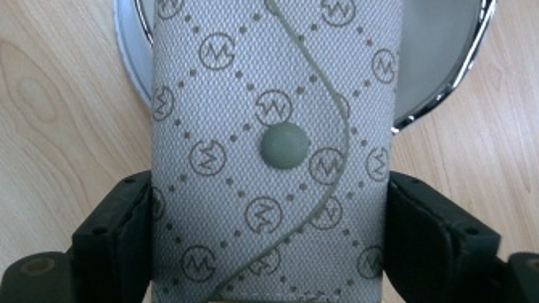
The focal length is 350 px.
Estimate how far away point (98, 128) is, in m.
0.19
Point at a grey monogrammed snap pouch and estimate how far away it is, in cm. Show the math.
Position in the image: (271, 139)
Edges: (153, 152), (388, 152)
Size in the image = 388 - 153 = 235 px
Actual size ≈ 5.5 cm
Distance from the camera = focal length × actual size / size in the image = 350 × 5.5 / 235 = 8.2 cm
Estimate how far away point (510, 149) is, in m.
0.27
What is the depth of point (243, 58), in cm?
7.7
